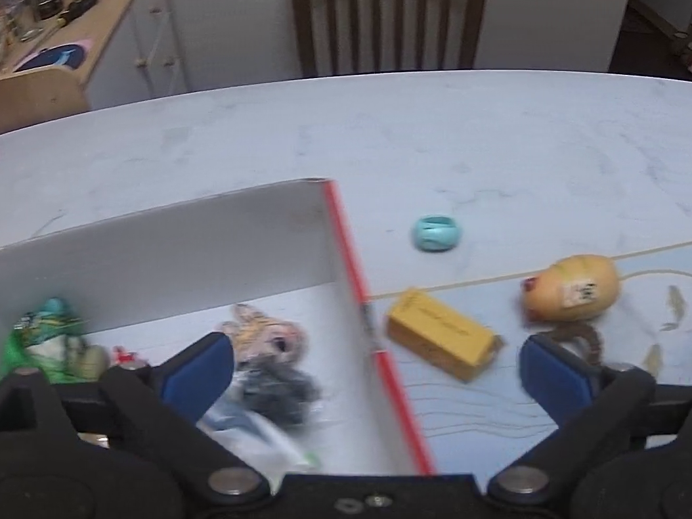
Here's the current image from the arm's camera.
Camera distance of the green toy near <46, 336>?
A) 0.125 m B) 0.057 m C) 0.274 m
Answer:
C)
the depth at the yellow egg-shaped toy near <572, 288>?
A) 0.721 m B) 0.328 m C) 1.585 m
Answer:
B)
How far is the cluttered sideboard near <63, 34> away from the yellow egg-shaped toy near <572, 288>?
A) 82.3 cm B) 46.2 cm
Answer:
A)
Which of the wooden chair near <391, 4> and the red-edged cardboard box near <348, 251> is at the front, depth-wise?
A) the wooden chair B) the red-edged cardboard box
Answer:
B)
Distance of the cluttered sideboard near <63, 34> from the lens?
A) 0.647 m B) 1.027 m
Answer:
A)
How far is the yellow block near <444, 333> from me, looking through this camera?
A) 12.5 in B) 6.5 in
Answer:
A)
